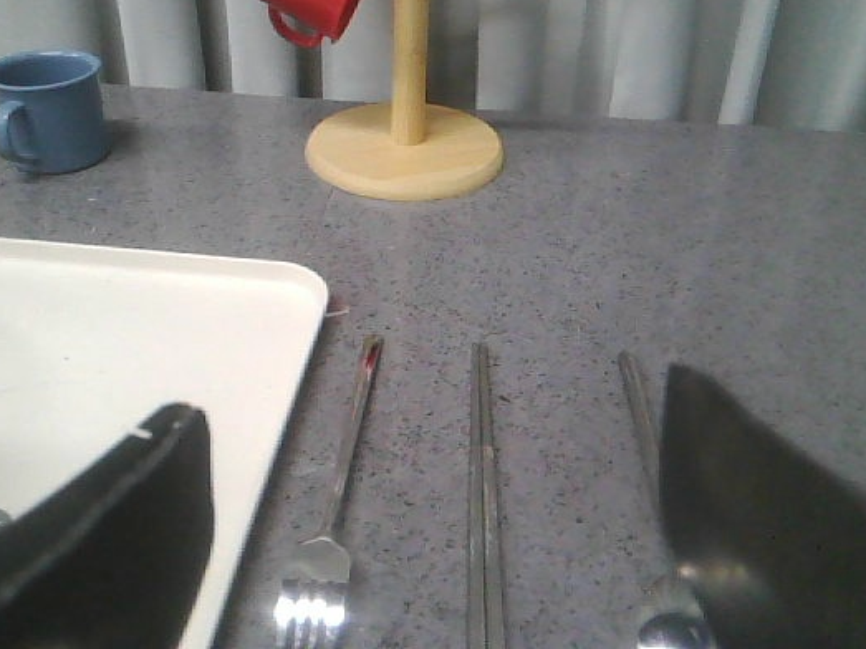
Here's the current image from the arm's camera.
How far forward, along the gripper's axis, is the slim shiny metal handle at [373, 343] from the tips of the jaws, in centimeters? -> 27.9
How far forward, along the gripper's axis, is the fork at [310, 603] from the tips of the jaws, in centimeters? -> 13.2
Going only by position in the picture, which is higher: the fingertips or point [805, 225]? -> point [805, 225]
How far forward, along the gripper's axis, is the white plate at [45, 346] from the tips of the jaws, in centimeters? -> 26.7
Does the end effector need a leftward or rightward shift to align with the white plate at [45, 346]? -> left
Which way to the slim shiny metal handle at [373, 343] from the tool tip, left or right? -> left
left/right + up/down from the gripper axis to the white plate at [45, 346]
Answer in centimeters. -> left 19.6; down 12.8
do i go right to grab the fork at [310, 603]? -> no
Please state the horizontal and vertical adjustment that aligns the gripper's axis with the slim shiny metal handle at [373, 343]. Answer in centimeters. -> left 3.2; down 13.2
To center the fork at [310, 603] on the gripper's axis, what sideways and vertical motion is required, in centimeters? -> left 4.6; down 15.8
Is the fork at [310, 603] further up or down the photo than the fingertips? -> down
